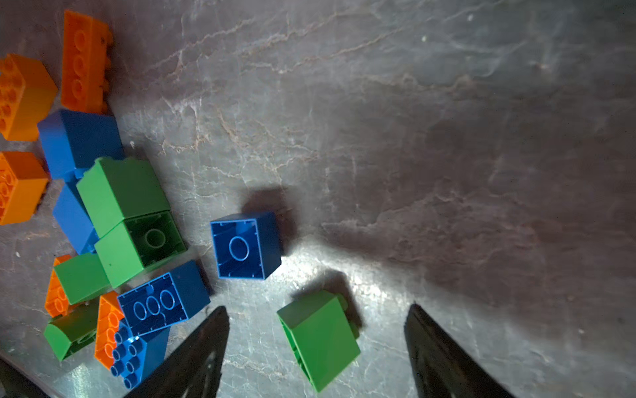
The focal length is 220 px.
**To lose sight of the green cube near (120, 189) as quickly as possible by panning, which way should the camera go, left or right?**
Right

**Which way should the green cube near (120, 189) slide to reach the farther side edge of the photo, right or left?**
Right

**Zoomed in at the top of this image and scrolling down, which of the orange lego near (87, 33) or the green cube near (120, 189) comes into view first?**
The orange lego

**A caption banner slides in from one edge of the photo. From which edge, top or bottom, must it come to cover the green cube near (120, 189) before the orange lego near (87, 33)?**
Bottom

